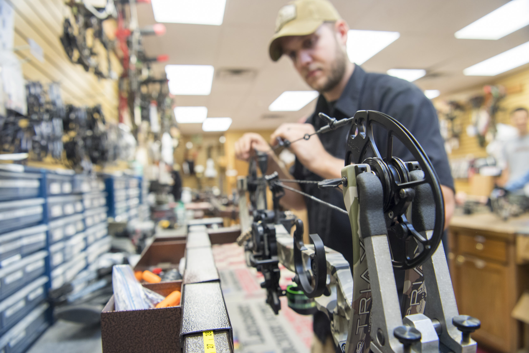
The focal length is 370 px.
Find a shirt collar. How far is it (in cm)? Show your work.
Location: (347, 94)
Edge pixels: (321, 110), (366, 73)
Size in the image = √((366 - 321)² + (110 - 73)²) = 58 px
Real size ≈ 15.5 cm
Distance from the camera = focal length × real size / size in the image = 370 × 15.5 / 58 = 98.9 cm
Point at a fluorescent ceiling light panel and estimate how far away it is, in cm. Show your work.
Location: (367, 43)
Edge pixels: (347, 50), (399, 33)
Size in the image = √((399 - 347)² + (50 - 33)²) = 55 px
Real size ≈ 62.4 cm
Distance from the camera = focal length × real size / size in the image = 370 × 62.4 / 55 = 419.8 cm
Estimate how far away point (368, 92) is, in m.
0.979
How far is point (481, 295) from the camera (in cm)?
239.4
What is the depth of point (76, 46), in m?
1.773
